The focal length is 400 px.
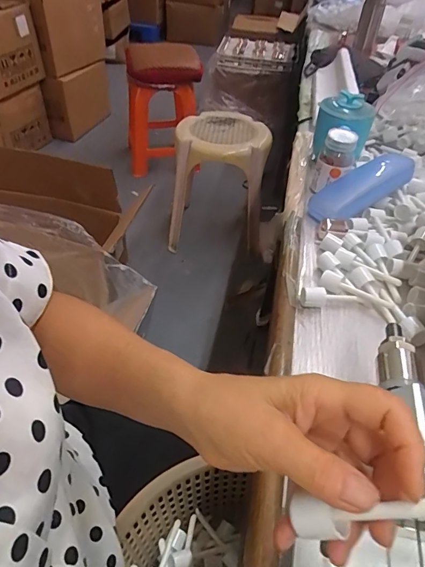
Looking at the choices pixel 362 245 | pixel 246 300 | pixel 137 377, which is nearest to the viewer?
pixel 137 377

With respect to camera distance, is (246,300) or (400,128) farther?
(246,300)

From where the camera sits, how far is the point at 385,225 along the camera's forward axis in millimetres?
510

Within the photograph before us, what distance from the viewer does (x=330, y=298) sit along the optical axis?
0.418m

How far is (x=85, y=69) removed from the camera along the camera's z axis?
2.256m

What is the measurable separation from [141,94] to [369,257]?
5.432 feet

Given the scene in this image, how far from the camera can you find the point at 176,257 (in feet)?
5.205

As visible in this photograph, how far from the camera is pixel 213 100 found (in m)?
2.627

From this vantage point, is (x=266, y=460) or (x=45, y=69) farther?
(x=45, y=69)

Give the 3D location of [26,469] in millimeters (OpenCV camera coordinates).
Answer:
(-92, 92, 200)

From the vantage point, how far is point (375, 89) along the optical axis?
933mm

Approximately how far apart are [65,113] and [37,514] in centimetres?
231.2

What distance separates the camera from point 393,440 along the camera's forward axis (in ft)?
0.582

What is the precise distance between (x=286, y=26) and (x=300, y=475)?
6.864 ft

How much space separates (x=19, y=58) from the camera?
5.988 feet

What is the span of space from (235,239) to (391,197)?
1102 mm

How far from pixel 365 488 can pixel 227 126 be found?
1.436 meters

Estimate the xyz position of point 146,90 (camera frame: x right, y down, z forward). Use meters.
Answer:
(-0.292, -0.858, 1.798)

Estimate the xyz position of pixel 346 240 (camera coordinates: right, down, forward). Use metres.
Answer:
(0.158, -0.050, 0.474)

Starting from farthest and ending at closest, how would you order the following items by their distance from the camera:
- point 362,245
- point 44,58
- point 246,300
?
point 44,58 → point 246,300 → point 362,245

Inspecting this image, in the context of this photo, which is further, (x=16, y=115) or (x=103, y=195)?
(x=16, y=115)

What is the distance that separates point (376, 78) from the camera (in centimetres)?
96.9

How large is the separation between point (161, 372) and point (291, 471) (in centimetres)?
9.2
